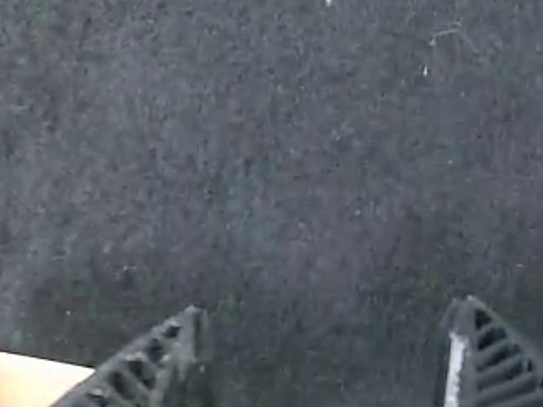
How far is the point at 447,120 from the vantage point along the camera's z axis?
0.608 ft

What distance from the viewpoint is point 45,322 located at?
18.0cm

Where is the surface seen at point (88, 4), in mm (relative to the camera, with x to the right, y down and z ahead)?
(-45, -49, 194)

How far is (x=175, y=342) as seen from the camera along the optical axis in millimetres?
122

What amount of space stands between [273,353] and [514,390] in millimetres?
78

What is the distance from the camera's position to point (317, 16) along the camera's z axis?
0.19 metres

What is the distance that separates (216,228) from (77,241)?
3.3cm

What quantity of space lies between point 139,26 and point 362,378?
0.328ft

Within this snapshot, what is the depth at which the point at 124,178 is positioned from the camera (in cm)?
18.6

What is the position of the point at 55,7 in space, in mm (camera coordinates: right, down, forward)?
(-53, -48, 194)

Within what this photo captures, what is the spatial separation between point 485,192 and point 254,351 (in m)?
0.07

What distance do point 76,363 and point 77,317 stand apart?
0.035ft

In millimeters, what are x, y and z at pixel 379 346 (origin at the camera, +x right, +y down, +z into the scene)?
(25, 33, 177)

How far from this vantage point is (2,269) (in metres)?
0.18

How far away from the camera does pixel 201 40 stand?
0.19 meters

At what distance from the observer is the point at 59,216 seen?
18.4cm

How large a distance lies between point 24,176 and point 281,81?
0.07 meters

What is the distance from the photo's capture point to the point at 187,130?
0.614ft
